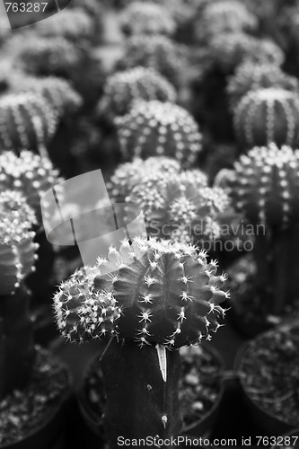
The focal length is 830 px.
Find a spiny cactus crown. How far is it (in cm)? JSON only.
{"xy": [144, 295], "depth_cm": 29.3}
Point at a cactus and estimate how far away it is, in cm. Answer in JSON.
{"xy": [180, 206], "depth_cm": 35.5}
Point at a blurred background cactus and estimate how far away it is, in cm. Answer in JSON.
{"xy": [159, 132], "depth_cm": 43.8}
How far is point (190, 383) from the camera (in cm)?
38.7
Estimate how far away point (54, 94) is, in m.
0.544
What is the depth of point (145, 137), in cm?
44.0
